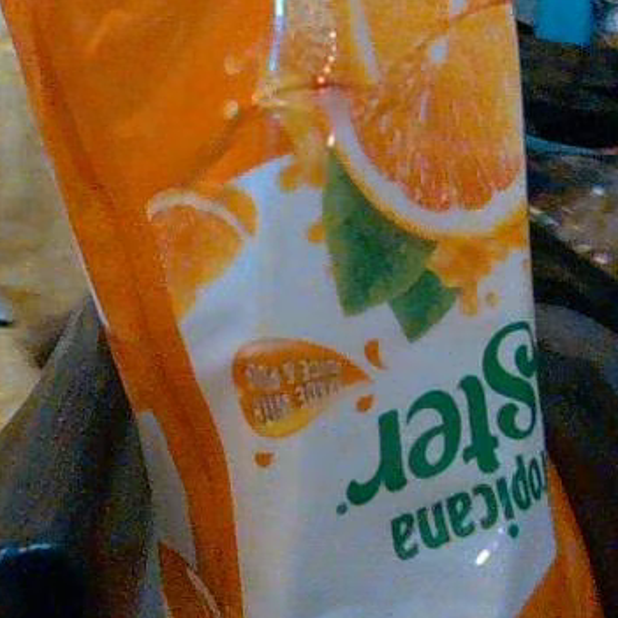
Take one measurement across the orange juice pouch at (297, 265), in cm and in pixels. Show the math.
True size ≈ 4.0 cm
Opposite edges: (93, 287), (527, 242)
Size in the image = √((527 - 93)² + (287 - 242)²) = 436 px
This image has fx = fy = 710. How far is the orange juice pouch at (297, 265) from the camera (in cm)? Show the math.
Distance = focal length × true size / size in the image = 710 × 4.0 / 436 = 6.5 cm
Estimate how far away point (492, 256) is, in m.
0.064
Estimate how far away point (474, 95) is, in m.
0.064
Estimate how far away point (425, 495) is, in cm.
6.3
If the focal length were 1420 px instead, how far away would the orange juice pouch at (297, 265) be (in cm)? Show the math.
Distance = focal length × true size / size in the image = 1420 × 4.0 / 436 = 13.0 cm
